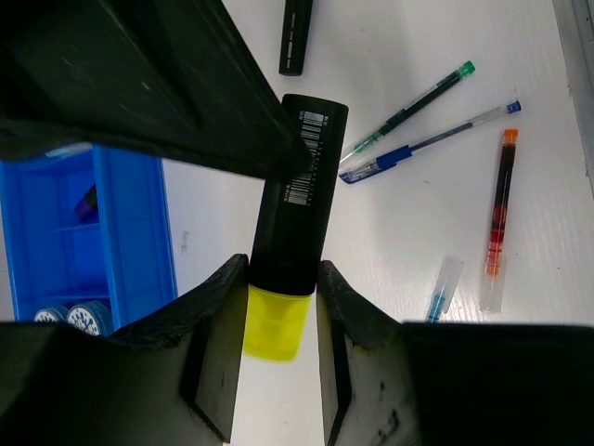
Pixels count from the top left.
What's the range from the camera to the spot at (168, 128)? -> Depth: 0.100 metres.
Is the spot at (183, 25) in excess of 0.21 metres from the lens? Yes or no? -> no
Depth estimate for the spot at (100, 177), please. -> Roughly 0.359 metres.
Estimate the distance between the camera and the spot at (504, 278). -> I'd say 0.282 metres.
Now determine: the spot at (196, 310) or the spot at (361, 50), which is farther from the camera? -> The spot at (361, 50) is farther.
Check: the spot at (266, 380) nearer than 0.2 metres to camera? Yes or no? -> no
